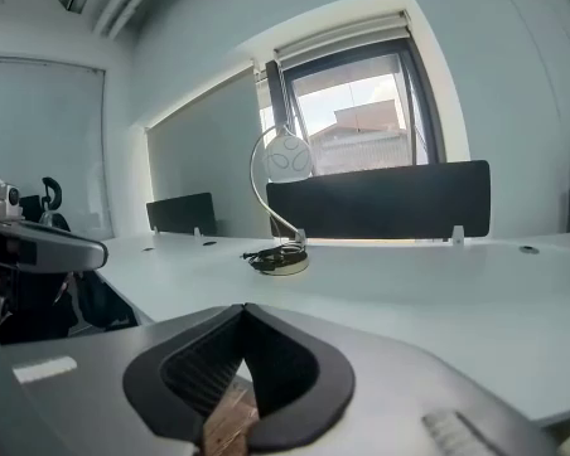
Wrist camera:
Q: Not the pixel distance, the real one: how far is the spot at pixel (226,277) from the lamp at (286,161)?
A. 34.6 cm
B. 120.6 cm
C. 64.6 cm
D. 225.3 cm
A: A. 34.6 cm
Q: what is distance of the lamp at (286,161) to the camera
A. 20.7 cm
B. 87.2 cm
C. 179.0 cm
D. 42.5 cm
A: D. 42.5 cm
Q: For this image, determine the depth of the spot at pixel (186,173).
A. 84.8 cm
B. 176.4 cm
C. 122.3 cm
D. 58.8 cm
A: C. 122.3 cm
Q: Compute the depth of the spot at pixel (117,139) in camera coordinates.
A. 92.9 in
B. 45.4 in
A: B. 45.4 in
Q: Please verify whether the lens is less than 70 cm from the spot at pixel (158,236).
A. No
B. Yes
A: A. No
